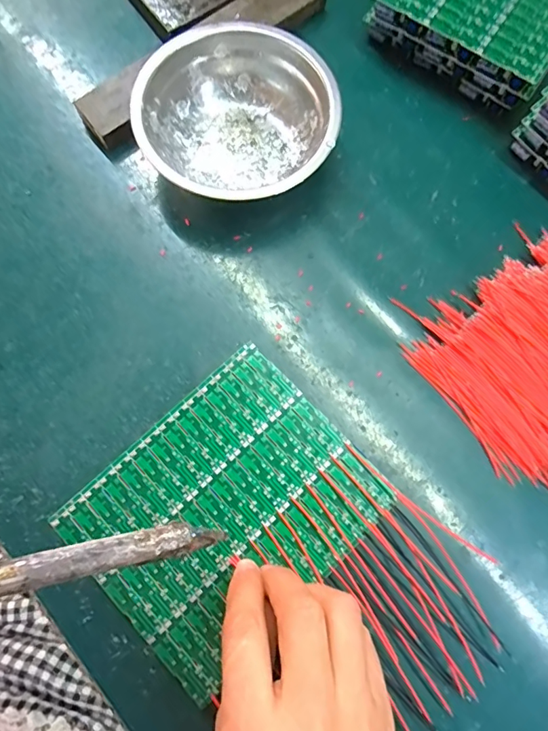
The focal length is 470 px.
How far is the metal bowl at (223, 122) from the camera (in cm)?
31.1
